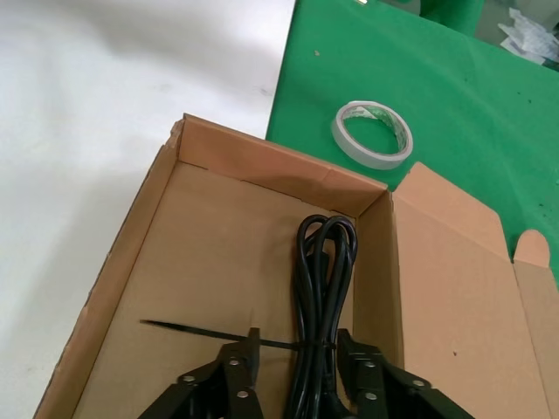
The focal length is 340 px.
- What's the distance to the point at (50, 173) from the camera position? A rough figure will do. Spell it out.
- Twenty-seven centimetres
- I need the actual distance from the point at (432, 107) to the point at (50, 173), not the on-screen one. A rough figure will do. Spell it out.
- Forty-five centimetres
- Estimate the camera's range to the point at (432, 107). A rough figure will do. Spell it out.
- Forty-seven centimetres
- Has the point at (86, 78) got more than 76 centimetres of space between it and the camera? True or false?
- False
- What's the distance from my viewpoint to the point at (89, 360)? A rough figure will do. Spell it out.
- Nineteen centimetres
- Is the point at (305, 38) nearer to the camera than the point at (290, 353), or the other way round?
- The point at (290, 353)
- Find the distance between the point at (258, 18) and the camera. A rough figure will do. Spell it out.
- Forty-six centimetres
